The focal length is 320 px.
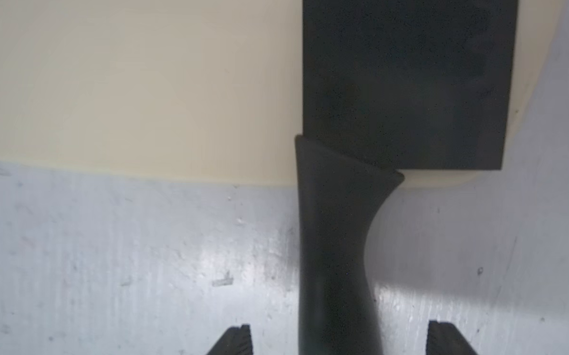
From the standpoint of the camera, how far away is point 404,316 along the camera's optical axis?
0.123 metres

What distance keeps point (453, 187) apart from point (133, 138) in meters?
0.115

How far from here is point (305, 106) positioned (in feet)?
0.356

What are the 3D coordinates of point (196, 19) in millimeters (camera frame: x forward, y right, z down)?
(106, -30, -50)

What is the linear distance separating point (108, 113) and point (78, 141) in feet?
0.052

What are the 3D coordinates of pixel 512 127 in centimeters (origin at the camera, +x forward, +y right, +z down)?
(10.3, 7.7, -1.6)

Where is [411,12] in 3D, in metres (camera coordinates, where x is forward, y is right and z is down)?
(0.099, 0.042, -0.050)

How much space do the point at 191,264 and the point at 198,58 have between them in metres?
0.072

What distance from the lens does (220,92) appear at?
111 millimetres

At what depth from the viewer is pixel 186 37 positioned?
108 mm

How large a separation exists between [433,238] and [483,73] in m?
0.055

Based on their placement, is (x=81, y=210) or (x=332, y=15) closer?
(x=332, y=15)

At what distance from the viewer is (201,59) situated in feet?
0.357

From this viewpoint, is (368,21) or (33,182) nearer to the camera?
(368,21)

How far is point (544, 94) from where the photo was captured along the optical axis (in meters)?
0.100

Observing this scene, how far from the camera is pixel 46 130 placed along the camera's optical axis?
0.123 meters

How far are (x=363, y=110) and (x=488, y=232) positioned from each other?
0.059 metres

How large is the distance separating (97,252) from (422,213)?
12.4cm

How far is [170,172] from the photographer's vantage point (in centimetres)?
12.1

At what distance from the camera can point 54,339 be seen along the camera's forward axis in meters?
0.144

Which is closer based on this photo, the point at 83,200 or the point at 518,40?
the point at 518,40
